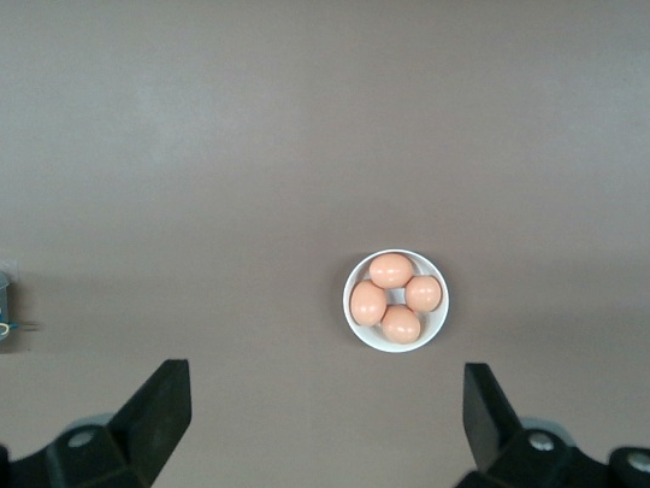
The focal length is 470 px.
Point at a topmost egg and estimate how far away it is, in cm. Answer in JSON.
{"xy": [391, 270], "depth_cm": 52.1}
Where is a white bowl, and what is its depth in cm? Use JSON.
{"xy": [371, 334], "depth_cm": 53.8}
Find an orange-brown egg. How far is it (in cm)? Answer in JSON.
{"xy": [400, 324], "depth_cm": 52.2}
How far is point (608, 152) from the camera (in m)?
0.550
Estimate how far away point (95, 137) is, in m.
0.576
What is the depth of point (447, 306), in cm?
52.9
